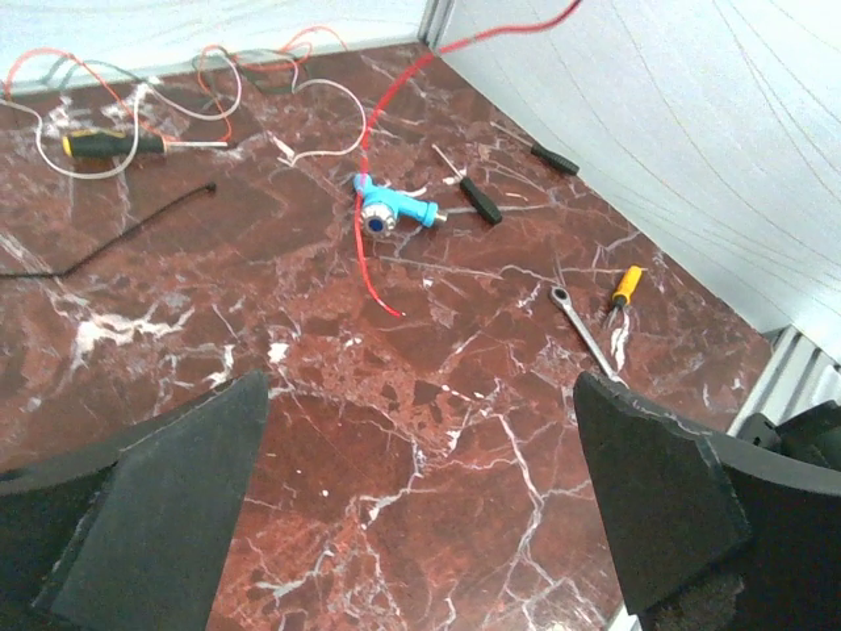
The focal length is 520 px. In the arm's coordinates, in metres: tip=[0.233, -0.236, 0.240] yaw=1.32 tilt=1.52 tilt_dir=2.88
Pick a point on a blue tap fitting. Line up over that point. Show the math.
Blue tap fitting: at (384, 204)
Spot straight below the gripper: (297, 559)
Error right in the image ≈ 0.035 m
Error up in the image ≈ 0.326 m
Image right, in the arm's axes = (cos(yaw), sin(yaw)) = (cos(1.32), sin(1.32)) = (0.248, 0.969)
Image up, in the arm's axes = (-sin(yaw), cos(yaw)) = (-0.969, 0.248)
Move = error right · image right + error up · image up = 0.035 · (0.248, 0.969) + 0.326 · (-0.969, 0.248) = (-0.307, 0.115) m
Target = tip + move = (0.233, -0.236) + (-0.307, 0.115) = (-0.074, -0.121) m
Distance to move = √((-0.307)² + 0.115²) = 0.328 m
Lined up to begin with (within 0.02 m)? 0.328 ≥ 0.02, so no
